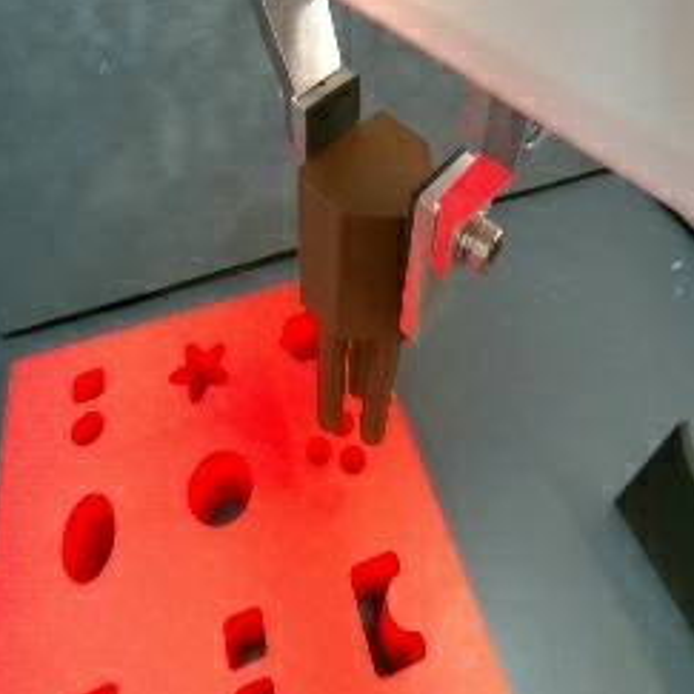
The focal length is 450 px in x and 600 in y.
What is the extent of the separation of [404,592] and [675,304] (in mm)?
348

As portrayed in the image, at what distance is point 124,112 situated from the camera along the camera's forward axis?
35.9 centimetres

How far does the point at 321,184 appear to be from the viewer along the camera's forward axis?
5.01 inches

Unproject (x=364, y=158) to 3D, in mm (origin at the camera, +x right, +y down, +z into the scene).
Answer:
(5, -43, 135)

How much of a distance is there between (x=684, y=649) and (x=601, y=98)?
30.3 cm

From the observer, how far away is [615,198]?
48.4cm

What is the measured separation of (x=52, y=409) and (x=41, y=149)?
0.176m

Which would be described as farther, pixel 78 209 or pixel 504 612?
pixel 78 209

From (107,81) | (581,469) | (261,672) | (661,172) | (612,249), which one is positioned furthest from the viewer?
(612,249)

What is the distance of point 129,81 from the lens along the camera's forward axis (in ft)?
1.175

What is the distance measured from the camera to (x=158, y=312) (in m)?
0.374

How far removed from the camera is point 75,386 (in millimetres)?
278

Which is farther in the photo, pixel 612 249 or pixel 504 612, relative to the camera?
pixel 612 249

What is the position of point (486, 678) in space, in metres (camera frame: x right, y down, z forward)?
(0.065, 0.115, 0.205)

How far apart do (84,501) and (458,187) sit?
23.5 cm

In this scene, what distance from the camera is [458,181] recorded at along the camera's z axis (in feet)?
0.352

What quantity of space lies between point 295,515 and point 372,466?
4.8cm

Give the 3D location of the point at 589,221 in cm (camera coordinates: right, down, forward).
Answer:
(25.1, -9.7, 46.2)

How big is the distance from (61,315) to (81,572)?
0.189 meters

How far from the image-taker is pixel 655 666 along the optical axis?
25.6 cm

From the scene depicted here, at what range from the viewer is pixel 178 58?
366mm

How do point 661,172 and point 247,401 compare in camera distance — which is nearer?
point 661,172

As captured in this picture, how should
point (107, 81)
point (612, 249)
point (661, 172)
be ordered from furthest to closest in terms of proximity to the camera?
point (612, 249), point (107, 81), point (661, 172)
